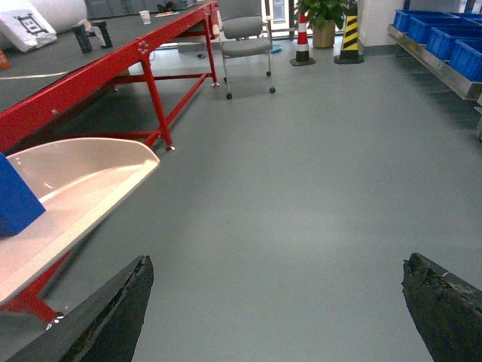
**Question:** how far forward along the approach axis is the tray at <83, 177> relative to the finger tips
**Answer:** Roughly 25.7 cm ahead of the tips.

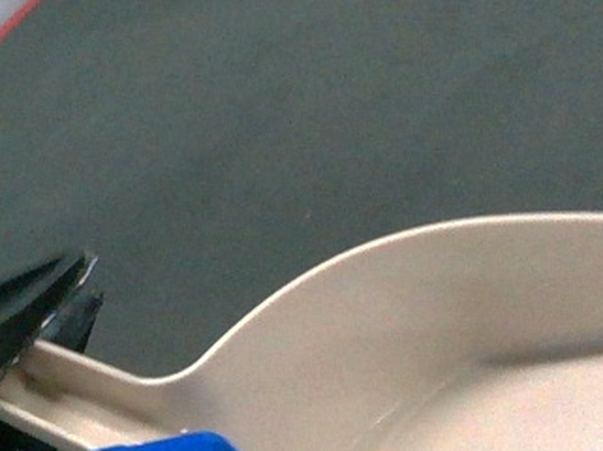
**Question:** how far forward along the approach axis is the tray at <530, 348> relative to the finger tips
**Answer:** Roughly 11.2 cm ahead of the tips.

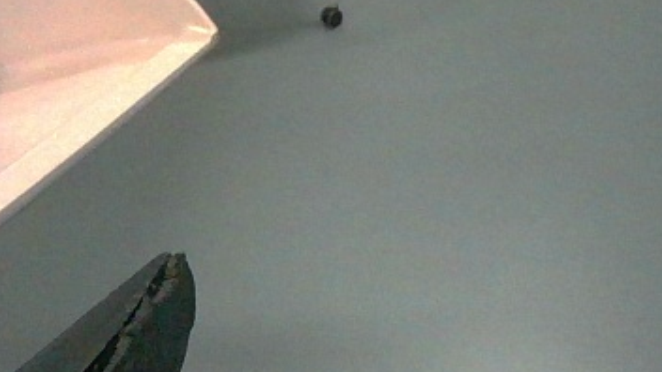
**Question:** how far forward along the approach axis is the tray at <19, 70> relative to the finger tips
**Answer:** Roughly 25.7 cm ahead of the tips.

